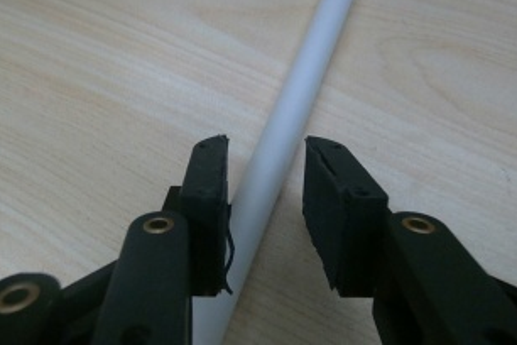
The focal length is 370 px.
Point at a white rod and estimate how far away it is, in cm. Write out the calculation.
Pixel: (271, 161)
Edge pixels: (262, 133), (295, 146)
Span in pixels = sqrt((295 - 262)**2 + (146 - 133)**2) = 35 px
Real span ~ 1.0 cm
Depth = focal length * real span / span in pixels = 370 * 1.0 / 35 = 10.6 cm
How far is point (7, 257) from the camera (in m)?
0.11
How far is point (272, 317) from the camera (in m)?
0.10
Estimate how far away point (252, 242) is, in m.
0.10
